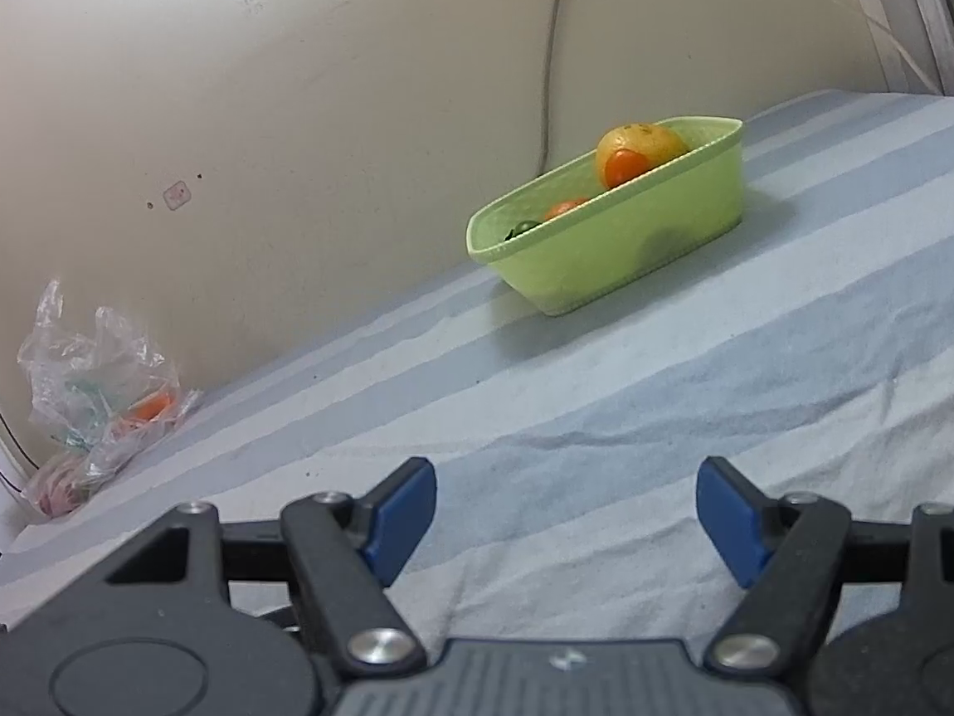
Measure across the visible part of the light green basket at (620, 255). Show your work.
Actual span: about 14.8 cm
Edge pixels: (494, 271), (741, 144)
Apparent span = sqrt((741 - 494)^2 + (271 - 144)^2) = 278 px
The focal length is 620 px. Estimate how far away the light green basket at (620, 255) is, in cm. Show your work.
Depth = focal length * actual span / apparent span = 620 * 14.8 / 278 = 33.0 cm
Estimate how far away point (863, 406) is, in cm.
17.7
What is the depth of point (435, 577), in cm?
20.3
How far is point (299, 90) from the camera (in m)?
0.535
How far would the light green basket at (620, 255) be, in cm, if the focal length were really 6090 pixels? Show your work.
Depth = focal length * actual span / apparent span = 6090 * 14.8 / 278 = 324.2 cm
